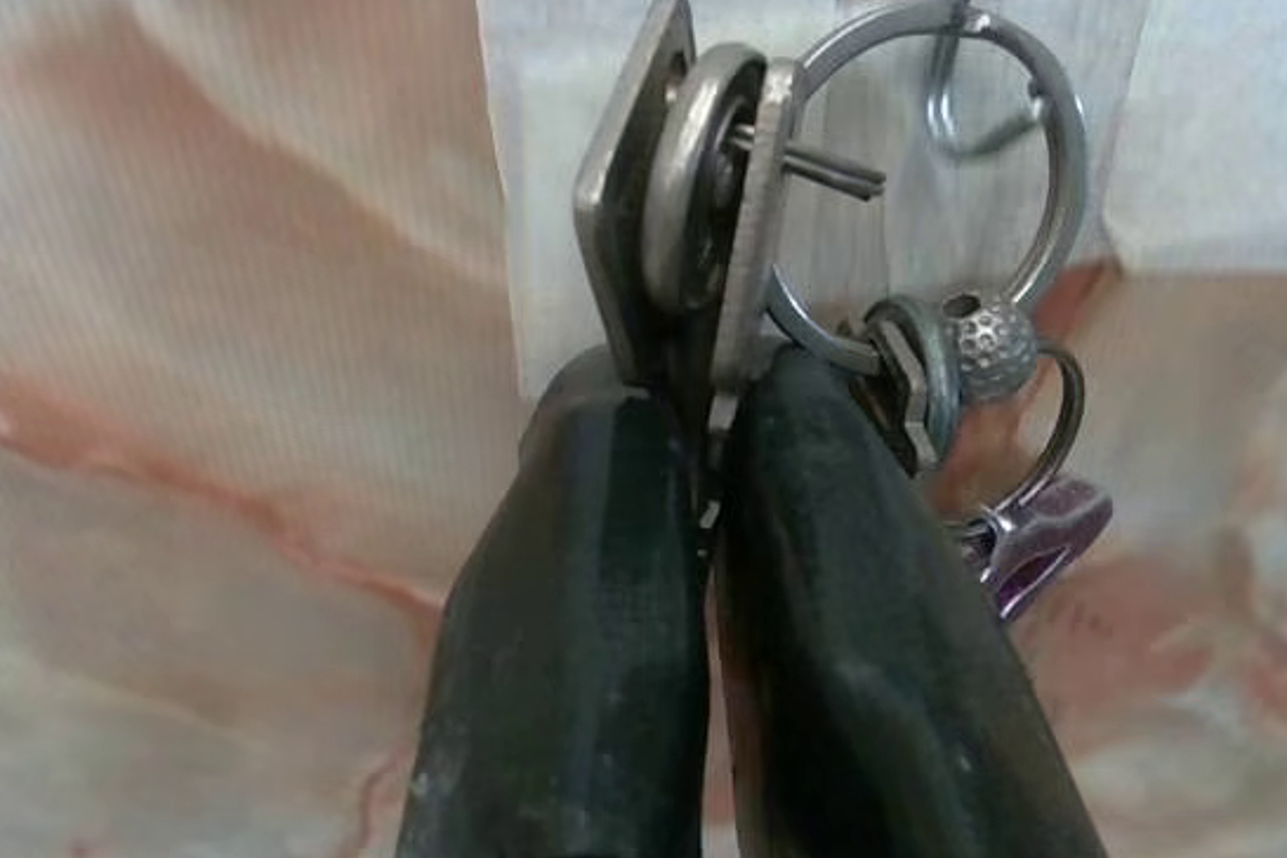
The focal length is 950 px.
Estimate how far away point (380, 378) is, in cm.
11.4
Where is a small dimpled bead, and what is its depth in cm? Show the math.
Position in the image: (991, 328)
Edges: (984, 299), (1004, 396)
Span in the image = √((1004 − 984)² + (396 − 299)²) = 99 px
Real span ≈ 1.1 cm
Distance = focal length × real span ÷ span in the image = 950 × 1.1 ÷ 99 = 10.6 cm
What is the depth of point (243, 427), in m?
0.12
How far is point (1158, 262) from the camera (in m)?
0.12
